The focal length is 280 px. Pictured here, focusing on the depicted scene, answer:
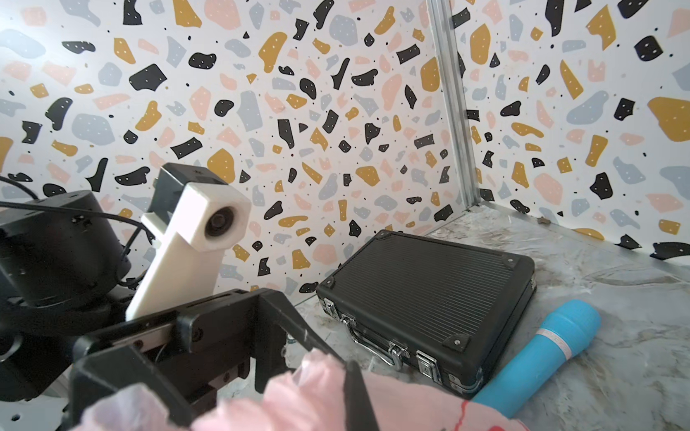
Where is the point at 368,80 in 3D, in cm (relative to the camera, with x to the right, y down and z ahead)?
(5.1, -27.4, 60.9)

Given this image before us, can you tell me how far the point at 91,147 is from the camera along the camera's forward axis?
1.643 ft

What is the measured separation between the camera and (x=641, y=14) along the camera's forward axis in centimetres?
33.8

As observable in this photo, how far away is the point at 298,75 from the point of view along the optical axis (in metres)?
0.570

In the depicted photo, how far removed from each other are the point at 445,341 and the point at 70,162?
0.674 meters

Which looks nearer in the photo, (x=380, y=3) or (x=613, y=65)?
(x=613, y=65)

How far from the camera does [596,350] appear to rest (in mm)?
323

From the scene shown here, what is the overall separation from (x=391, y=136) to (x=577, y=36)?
34.5 cm

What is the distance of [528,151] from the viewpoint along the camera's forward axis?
0.550 metres

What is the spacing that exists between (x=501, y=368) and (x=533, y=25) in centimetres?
48.5

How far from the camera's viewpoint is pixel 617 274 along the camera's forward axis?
0.396 meters

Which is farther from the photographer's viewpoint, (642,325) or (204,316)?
(642,325)

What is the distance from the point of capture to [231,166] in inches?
22.69

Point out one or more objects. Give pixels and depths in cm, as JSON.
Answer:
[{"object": "ribbed black case", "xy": [425, 281], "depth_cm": 43.0}]

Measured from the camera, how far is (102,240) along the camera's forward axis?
0.598ft

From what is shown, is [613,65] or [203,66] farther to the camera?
[203,66]

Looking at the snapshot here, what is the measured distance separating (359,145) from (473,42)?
296 mm

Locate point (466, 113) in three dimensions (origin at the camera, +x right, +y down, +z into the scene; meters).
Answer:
(0.285, -0.225, 0.659)
